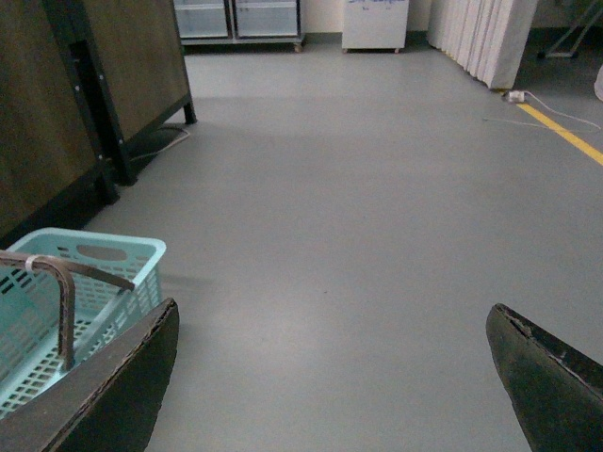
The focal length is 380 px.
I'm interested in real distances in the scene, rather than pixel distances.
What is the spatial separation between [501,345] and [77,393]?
0.307ft

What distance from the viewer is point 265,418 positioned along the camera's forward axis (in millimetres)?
623

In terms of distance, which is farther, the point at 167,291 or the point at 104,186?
the point at 104,186

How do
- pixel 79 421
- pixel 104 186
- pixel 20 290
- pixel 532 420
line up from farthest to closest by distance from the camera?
pixel 104 186, pixel 20 290, pixel 532 420, pixel 79 421

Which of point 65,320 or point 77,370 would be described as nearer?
point 77,370

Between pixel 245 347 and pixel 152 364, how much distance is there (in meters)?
0.696

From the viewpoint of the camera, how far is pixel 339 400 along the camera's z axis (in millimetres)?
648

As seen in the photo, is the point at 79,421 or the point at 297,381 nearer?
the point at 79,421

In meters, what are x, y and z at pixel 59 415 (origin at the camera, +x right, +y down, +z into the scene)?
(-0.040, 0.030, 0.061)

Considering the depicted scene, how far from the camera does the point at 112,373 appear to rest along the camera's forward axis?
0.070 m

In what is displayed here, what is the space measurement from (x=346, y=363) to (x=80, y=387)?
690mm

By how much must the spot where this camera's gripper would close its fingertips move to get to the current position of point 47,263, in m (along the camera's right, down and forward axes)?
(-0.321, 0.018, 0.357)

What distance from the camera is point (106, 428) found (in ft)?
0.226

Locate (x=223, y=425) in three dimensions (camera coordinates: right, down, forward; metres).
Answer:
(-0.130, 0.324, 0.620)

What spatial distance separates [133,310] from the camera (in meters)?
0.640

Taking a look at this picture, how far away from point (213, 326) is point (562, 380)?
30.43 inches

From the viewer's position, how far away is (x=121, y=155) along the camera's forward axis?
119.6 centimetres

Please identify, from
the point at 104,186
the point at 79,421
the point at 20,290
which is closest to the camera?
the point at 79,421

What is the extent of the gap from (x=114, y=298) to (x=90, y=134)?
711 mm

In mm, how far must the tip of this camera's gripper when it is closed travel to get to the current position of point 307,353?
666

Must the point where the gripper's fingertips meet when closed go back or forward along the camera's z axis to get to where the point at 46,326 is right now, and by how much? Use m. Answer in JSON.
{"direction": "forward", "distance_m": 0.631}

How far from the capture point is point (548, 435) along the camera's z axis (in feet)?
0.257

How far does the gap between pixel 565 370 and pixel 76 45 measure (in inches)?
50.09

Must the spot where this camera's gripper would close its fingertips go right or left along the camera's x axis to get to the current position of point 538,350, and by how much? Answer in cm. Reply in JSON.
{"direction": "right", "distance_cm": 4.3}

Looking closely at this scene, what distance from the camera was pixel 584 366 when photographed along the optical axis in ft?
0.241

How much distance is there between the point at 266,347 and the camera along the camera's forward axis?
0.744 metres

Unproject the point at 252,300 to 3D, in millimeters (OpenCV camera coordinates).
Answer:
(-113, 159, 849)
